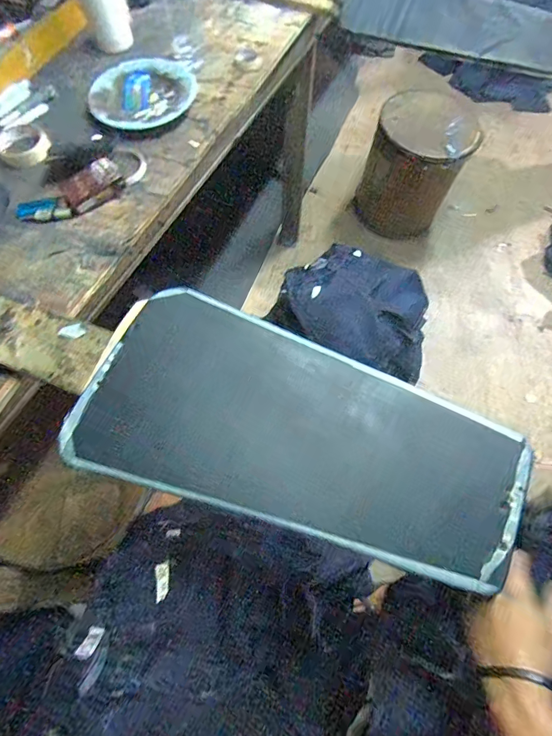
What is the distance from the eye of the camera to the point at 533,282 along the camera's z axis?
1.69 m

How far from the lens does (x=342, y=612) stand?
71.0cm

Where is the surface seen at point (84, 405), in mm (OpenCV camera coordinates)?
(-229, 44, 484)

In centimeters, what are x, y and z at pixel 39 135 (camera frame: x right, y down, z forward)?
(-43.1, -42.3, 73.6)

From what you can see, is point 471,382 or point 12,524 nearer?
point 12,524

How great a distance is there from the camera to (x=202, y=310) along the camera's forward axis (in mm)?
539

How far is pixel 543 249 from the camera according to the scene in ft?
5.65

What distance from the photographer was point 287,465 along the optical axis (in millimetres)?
458

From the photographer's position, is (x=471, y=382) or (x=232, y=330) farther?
(x=471, y=382)

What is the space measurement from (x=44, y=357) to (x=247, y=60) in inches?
28.35

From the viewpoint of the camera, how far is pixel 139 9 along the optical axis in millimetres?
932

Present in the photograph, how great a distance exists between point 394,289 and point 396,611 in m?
0.85

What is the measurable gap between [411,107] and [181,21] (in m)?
0.91

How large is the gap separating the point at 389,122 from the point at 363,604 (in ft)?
4.82

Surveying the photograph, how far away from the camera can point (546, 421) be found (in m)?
1.47

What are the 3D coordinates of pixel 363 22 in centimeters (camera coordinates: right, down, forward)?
(23.5, -92.9, 108.6)

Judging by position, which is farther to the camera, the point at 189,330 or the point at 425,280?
the point at 425,280

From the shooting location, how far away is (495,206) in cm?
178.7

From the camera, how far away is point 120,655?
0.60 meters

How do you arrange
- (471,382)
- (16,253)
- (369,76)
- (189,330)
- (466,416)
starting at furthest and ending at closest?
(369,76)
(471,382)
(16,253)
(189,330)
(466,416)

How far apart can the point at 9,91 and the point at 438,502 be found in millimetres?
1023

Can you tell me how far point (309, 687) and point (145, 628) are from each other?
0.929 feet

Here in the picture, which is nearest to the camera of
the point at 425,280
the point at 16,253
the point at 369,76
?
the point at 16,253
